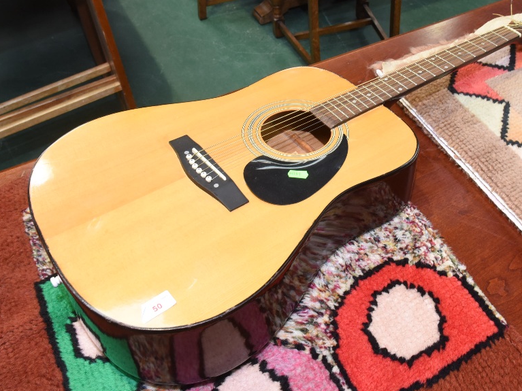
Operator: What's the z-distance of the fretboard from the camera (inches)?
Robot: 48.2 inches
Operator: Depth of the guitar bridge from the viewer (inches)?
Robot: 39.7 inches
